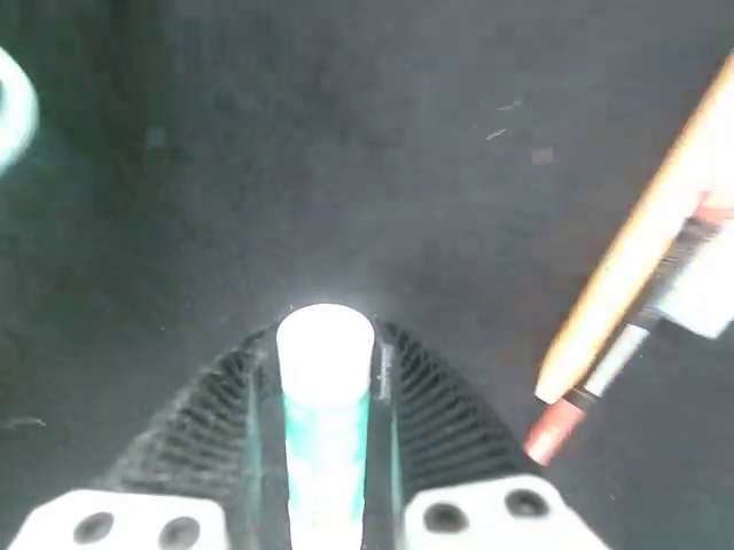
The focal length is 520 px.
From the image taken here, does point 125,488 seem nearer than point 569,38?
Yes

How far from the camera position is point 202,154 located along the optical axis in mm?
169

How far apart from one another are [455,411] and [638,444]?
14.5cm

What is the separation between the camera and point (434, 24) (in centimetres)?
16.5

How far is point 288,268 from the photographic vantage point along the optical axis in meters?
0.179

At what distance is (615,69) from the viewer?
17.2 centimetres

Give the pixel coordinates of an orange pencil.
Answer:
(642, 264)

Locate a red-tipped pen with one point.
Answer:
(574,418)

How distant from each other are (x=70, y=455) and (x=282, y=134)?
0.138 meters

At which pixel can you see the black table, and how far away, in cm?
[231, 172], 17.1 cm

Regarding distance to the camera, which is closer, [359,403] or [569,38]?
[359,403]

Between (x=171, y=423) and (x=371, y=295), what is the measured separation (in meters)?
0.100

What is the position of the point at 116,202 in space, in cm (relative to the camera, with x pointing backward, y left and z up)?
(-17.1, 8.0, 2.2)

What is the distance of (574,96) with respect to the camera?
0.173 m

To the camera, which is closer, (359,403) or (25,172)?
(359,403)

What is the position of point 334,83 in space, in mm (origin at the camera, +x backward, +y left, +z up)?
(-167, 8, 59)

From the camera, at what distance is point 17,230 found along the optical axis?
171 millimetres

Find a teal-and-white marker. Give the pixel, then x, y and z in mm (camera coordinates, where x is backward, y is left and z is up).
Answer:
(327, 460), at (-127, 8, -46)

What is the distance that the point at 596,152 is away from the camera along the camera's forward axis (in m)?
0.178

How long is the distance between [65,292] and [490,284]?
0.146m

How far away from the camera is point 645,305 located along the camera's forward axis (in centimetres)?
18.8
